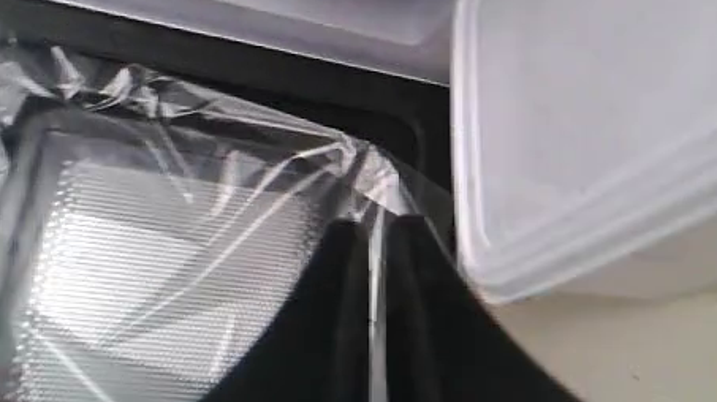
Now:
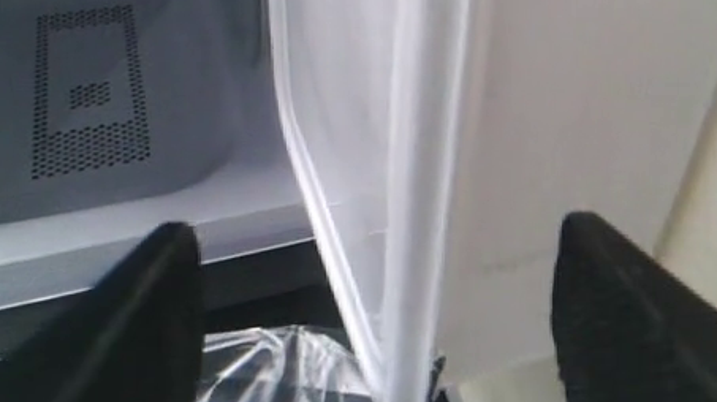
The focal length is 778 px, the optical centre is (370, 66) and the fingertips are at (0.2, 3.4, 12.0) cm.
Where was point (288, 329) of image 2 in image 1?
[362, 143]
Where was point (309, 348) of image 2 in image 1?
[372, 164]
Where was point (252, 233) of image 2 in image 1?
[365, 52]
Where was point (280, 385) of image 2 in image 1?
[339, 180]
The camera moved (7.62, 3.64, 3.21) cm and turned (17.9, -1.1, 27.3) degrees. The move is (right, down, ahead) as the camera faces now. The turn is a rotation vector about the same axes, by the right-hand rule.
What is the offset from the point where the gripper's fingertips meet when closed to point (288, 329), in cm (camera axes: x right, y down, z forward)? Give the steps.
In image 1: (362, 143)
Lens distortion: small
With the camera's turn undone = (362, 143) rotated by (-17.9, 1.1, -27.3) degrees = (476, 386)
Shift in x = 476 - 288 = 188 px
Pixels from centre = 476 - 370 = 106 px
Depth = (focal length × move right - pixels from centre × move ahead) / shift = (778 × 7.62 - 106 × 3.21) / 188 = (5928.36 - 340.26) / 188 = 5588.1 / 188 = 29.7 cm
Right of the camera = (x - centre x) × depth / focal length = (288 - 370) × 29.7 / 778 = -3.1 cm
Down from the camera = (y - centre y) × depth / focal length = (329 - 66) × 29.7 / 778 = 10.0 cm
From the fingertips = (right, down, depth) - fingertips = (-3.1, 10.0, 29.7) - (0.2, 3.4, 12.0) = (-3.3, 6.6, 17.7) cm
Between the fingers? no
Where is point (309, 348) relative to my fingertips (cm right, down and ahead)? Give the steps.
In image 1: (372, 164)
Lens distortion: small
With the camera's turn undone = (372, 164) rotated by (-17.9, 1.1, -27.3) degrees = (497, 403)
Shift in x = 497 - 309 = 188 px
Pixels from centre = 497 - 370 = 127 px
Depth = (focal length × move right - pixels from centre × move ahead) / shift = (778 × 7.62 - 127 × 3.21) / 188 = (5928.36 - 407.67) / 188 = 5520.69 / 188 = 29.4 cm
Right of the camera = (x - centre x) × depth / focal length = (309 - 370) × 29.4 / 778 = -2.3 cm
Down from the camera = (y - centre y) × depth / focal length = (348 - 66) × 29.4 / 778 = 10.7 cm
From the fingertips = (right, down, depth) - fingertips = (-2.3, 10.7, 29.4) - (0.2, 3.4, 12.0) = (-2.5, 7.3, 17.4) cm
Between the fingers? no
